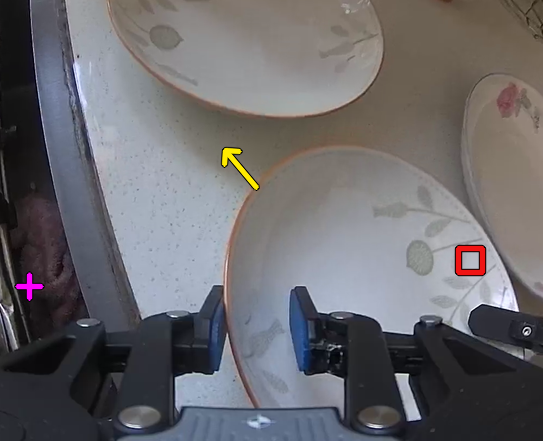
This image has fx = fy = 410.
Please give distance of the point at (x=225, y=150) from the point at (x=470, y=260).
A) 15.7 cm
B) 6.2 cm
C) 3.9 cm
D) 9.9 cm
A)
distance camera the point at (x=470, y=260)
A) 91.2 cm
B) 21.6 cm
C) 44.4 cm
B)
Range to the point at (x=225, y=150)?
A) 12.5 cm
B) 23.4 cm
B)
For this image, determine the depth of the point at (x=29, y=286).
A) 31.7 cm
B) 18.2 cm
A)
